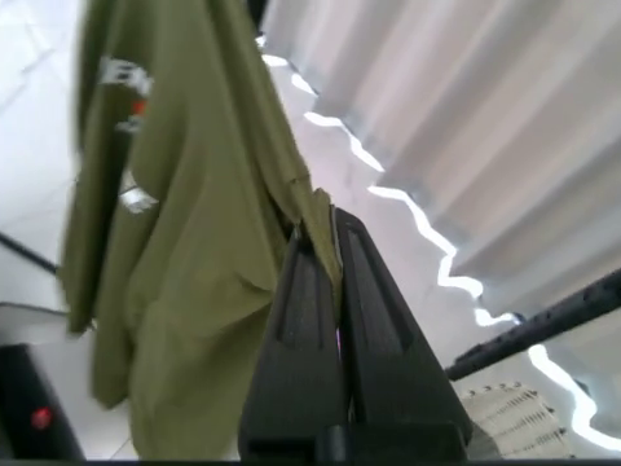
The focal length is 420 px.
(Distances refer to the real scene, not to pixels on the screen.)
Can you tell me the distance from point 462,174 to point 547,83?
1.192ft

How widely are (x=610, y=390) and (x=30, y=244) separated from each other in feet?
5.536

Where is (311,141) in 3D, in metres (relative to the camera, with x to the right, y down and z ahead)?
(0.001, -0.352, 1.617)

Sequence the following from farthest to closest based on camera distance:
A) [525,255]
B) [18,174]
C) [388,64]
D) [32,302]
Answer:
1. [388,64]
2. [525,255]
3. [18,174]
4. [32,302]

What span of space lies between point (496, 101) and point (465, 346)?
2.437 ft

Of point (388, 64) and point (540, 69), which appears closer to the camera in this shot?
point (540, 69)

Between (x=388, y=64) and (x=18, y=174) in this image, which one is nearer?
(x=18, y=174)

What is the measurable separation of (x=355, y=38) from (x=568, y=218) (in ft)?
2.936

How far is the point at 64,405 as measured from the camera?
0.665m

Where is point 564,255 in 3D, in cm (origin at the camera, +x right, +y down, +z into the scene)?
(69.9, 6.2, 117.7)

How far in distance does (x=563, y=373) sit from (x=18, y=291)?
1.582 m

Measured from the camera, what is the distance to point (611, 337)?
3.967ft

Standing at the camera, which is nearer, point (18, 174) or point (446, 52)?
point (18, 174)

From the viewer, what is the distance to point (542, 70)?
1118mm

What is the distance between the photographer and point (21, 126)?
47.21 inches

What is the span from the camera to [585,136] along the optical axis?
3.586 ft

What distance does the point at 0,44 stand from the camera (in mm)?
1348

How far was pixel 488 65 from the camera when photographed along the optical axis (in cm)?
120.5

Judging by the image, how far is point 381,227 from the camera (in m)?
1.476

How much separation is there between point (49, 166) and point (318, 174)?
33.51 inches

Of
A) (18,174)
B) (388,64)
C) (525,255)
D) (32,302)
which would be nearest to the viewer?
(32,302)

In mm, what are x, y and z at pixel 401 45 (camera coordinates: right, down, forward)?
(304, -628, 1413)

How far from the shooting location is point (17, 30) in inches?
55.74
